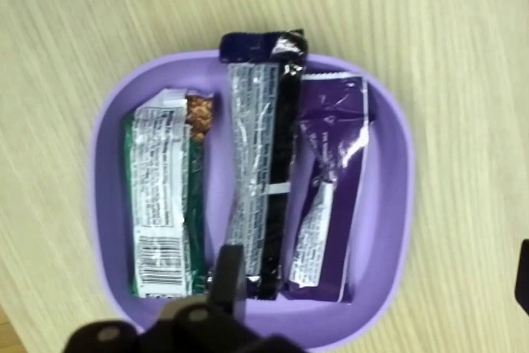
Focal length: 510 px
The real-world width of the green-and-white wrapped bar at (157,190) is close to four centimetres.
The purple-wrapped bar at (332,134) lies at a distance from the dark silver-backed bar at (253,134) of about four centimetres.
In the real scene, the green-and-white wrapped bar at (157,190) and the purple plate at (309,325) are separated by thirteen centimetres, point to point.
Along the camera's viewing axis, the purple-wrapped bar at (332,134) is twenty-seven centimetres out.
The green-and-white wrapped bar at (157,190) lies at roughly twenty-nine centimetres from the camera.
